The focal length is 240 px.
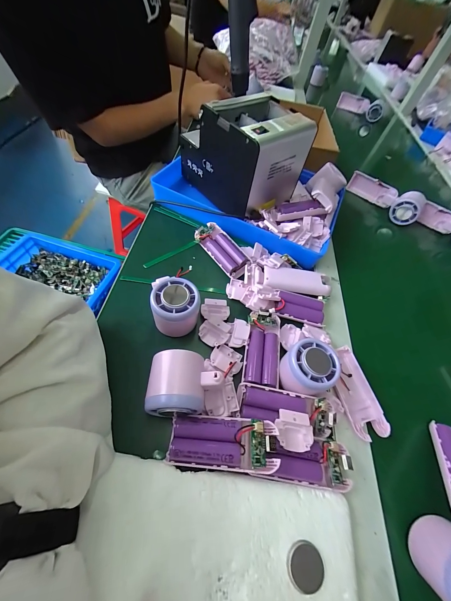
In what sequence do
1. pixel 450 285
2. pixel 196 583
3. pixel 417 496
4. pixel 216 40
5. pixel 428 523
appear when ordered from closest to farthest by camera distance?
pixel 196 583, pixel 428 523, pixel 417 496, pixel 450 285, pixel 216 40

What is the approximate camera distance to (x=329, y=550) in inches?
8.18

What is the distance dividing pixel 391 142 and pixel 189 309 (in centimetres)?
127.8

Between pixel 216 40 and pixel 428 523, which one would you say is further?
pixel 216 40

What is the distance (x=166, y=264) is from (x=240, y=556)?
33.2cm

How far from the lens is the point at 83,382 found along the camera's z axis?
8.31 inches

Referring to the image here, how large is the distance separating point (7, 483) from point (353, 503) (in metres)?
0.292

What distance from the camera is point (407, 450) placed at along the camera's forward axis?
0.296 m

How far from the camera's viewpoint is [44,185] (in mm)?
1473

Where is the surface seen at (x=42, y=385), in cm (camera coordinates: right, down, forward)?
(-14.8, 6.9, 19.5)

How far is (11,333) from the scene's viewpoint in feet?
0.640

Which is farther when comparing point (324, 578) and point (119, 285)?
point (119, 285)

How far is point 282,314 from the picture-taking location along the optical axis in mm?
334

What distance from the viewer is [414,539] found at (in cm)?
22.4

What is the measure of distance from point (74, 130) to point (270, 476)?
791mm

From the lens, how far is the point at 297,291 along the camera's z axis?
35.9 cm

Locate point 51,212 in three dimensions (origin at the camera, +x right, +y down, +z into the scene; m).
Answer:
(-1.095, -0.556, 1.519)

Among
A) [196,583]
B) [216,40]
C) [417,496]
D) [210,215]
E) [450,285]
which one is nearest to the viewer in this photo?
[196,583]

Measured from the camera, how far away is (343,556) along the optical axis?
8.15 inches

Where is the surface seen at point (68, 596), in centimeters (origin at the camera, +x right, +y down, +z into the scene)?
(-9.6, 18.1, 14.7)

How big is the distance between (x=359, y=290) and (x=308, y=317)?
46.8cm

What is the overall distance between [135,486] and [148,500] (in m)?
0.016
